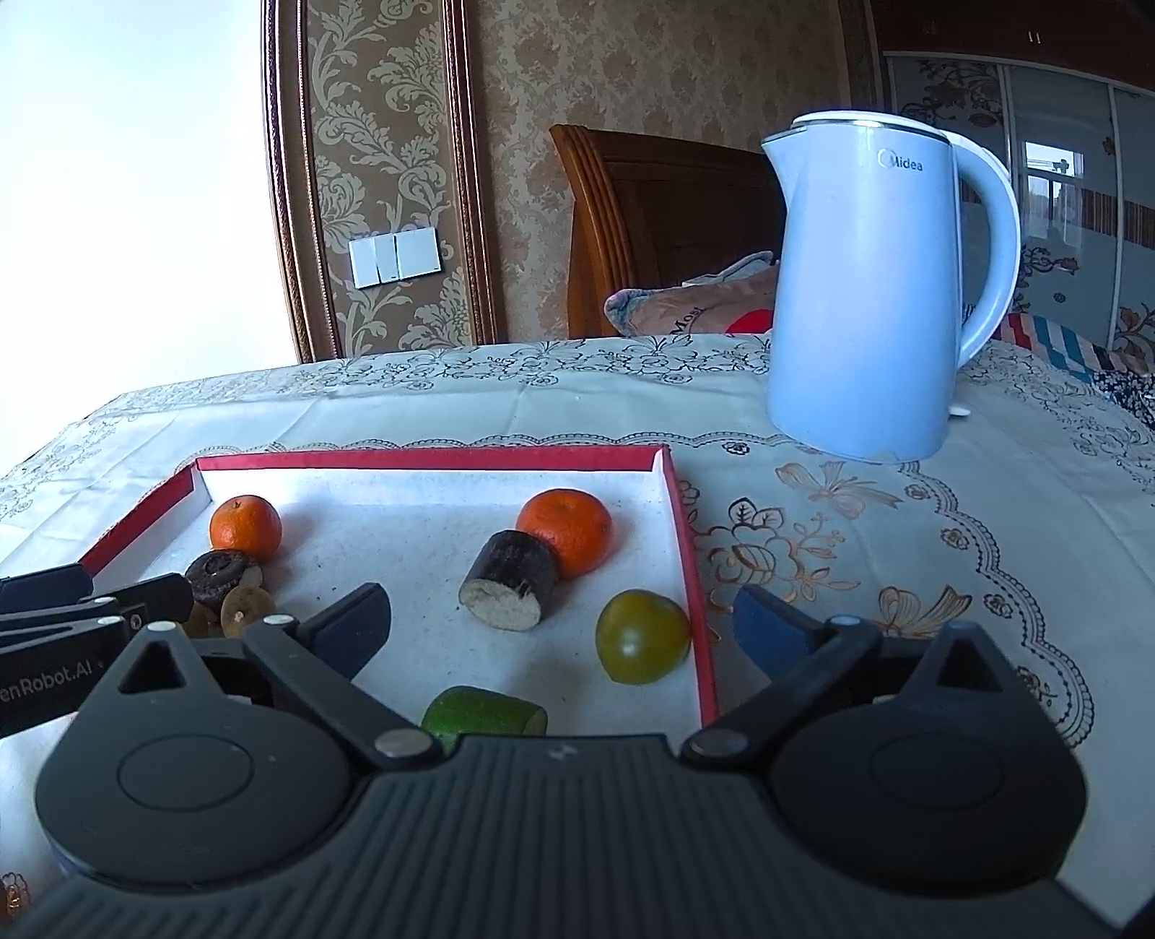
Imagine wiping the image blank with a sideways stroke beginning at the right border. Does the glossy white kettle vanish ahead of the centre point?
yes
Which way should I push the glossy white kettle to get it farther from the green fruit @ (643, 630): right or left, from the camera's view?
right
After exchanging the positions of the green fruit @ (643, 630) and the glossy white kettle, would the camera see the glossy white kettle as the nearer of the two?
yes
